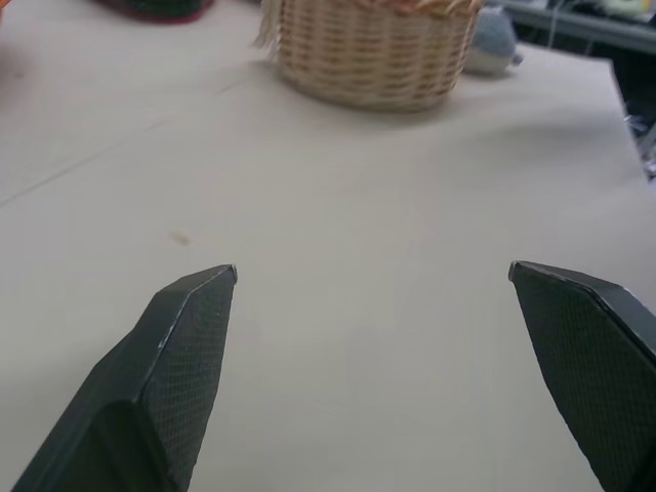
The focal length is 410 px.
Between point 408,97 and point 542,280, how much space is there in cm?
31.8

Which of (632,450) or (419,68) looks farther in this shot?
(419,68)

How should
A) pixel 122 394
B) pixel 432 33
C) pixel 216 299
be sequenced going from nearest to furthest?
pixel 122 394, pixel 216 299, pixel 432 33

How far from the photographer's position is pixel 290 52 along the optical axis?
14.73 inches

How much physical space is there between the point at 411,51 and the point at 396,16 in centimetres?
3.2

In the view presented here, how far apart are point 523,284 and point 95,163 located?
0.874ft

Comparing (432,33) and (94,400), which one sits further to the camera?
(432,33)

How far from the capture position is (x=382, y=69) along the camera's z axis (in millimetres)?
349

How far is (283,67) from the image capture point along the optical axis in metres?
0.389

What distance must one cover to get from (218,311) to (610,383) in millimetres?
75

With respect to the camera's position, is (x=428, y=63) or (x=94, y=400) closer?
(x=94, y=400)

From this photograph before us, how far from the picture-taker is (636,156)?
39.0cm

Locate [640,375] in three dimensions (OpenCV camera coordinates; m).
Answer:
(0.048, 0.020, 0.061)

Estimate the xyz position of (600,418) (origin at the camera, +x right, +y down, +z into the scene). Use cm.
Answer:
(4.7, 3.0, 6.9)

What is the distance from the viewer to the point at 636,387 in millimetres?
61

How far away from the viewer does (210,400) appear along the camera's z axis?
0.080 m

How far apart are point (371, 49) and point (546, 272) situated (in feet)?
1.004

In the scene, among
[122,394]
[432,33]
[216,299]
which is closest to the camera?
[122,394]

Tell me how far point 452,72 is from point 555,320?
354mm

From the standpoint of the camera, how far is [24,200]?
22.7 centimetres

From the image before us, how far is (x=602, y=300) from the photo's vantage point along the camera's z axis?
0.071 metres

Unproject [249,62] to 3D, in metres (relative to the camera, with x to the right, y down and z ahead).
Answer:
(-0.079, -0.189, 0.409)

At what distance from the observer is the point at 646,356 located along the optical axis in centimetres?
6.0
